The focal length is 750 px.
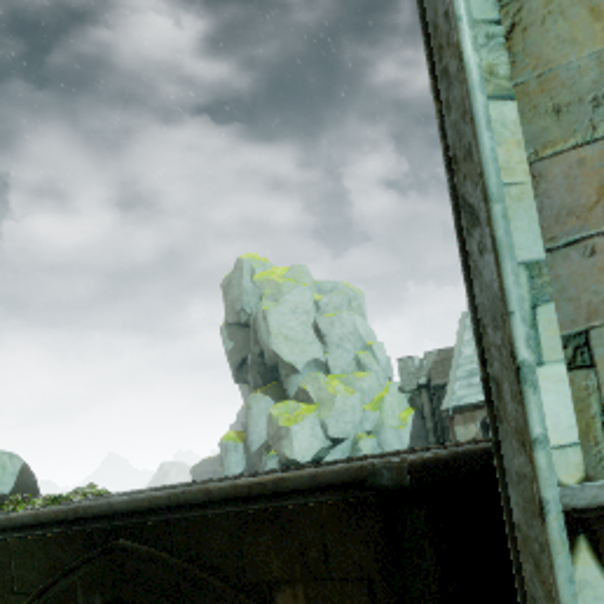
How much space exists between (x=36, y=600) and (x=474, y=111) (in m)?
9.29

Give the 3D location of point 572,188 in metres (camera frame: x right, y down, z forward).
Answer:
(1.40, -0.58, 3.71)

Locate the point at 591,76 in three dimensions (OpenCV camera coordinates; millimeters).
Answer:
(1488, -1149, 3689)

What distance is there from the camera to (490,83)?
13.0ft

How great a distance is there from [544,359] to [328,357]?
46.5 m

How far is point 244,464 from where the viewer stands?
51.3m

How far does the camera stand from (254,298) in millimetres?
54169

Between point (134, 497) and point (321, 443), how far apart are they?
36890 millimetres

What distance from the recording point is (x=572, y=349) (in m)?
3.64

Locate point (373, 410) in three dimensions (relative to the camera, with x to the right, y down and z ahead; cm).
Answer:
(479, 697, 4710)

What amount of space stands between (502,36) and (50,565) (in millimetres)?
9171

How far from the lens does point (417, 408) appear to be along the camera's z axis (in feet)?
161

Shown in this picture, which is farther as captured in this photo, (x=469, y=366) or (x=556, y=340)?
(x=469, y=366)

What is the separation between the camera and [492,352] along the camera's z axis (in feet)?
13.0

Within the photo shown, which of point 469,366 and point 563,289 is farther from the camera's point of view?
point 469,366

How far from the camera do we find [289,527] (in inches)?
310

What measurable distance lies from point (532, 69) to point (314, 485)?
489 centimetres

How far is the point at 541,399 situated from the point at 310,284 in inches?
1961

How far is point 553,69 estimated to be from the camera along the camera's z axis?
382 cm

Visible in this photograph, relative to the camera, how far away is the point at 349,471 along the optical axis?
7.26 meters
